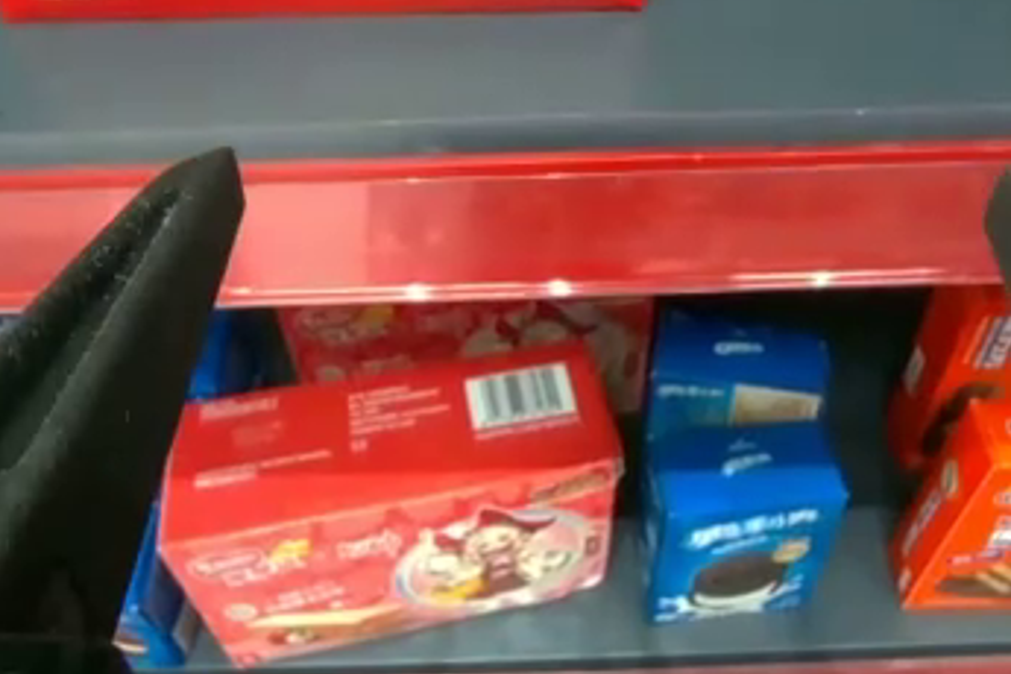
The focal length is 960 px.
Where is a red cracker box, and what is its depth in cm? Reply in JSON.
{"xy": [391, 502], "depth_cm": 47.4}
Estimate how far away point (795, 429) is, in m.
0.533
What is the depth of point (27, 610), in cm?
7.5
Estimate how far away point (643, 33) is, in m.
0.291
